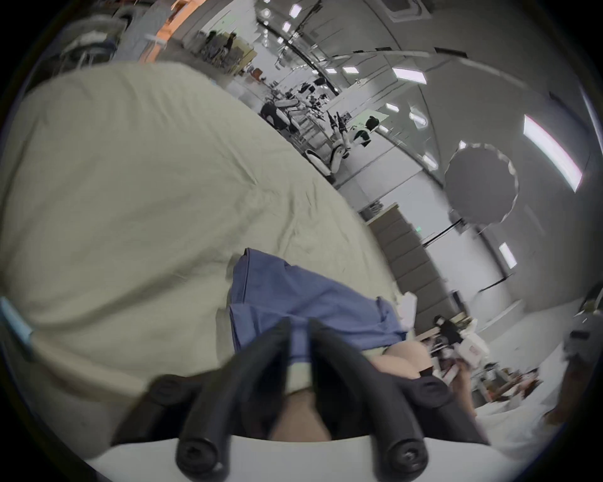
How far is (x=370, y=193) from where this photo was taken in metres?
3.236

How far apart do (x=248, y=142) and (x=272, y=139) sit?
31.0 cm

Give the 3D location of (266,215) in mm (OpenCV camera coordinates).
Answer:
(-66, -51, 332)

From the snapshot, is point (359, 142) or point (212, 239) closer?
point (212, 239)

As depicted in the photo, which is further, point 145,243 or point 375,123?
point 375,123

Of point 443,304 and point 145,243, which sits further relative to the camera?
point 443,304

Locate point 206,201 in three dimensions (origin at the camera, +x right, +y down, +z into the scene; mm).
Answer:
(-133, -57, 224)

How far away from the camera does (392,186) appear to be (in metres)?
2.924

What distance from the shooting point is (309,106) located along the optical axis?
312.6 cm

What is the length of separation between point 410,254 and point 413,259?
0.176ft

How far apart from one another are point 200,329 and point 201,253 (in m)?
0.083

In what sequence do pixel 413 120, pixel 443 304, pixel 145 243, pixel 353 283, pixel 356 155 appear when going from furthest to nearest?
pixel 413 120, pixel 356 155, pixel 443 304, pixel 353 283, pixel 145 243

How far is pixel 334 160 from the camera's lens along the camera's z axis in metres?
2.811

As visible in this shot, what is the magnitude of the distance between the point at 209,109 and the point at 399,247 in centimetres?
155.4

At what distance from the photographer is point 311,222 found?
1.654 ft

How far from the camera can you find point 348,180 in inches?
150.55

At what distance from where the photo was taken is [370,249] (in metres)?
1.075

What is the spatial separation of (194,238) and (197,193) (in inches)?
3.13

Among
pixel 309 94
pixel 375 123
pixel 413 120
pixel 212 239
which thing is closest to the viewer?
pixel 212 239

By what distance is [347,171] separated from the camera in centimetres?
396.5

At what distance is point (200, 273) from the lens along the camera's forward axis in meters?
0.163

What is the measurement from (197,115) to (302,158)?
2.481 feet

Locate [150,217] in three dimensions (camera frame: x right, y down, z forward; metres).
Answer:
(-0.158, -0.025, 0.141)
